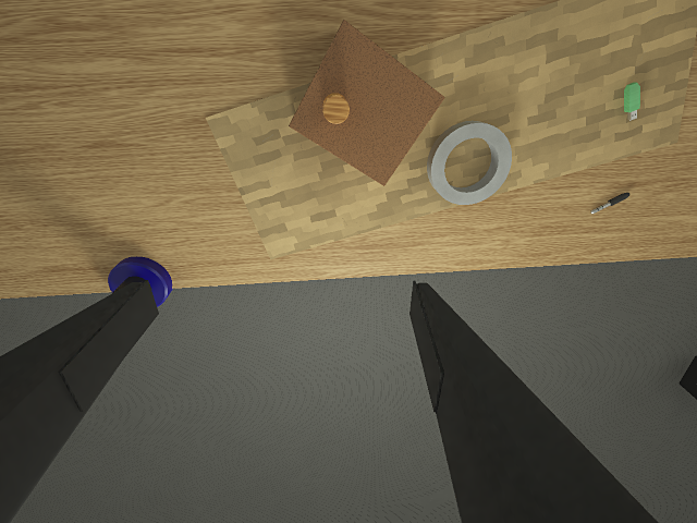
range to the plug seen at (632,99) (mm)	470
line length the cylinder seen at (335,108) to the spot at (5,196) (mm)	502
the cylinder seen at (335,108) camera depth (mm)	352
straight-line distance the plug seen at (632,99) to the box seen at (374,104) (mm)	366
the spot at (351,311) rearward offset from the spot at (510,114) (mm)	1064
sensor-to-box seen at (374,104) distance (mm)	386
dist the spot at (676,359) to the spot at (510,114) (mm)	2115
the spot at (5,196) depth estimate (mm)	498
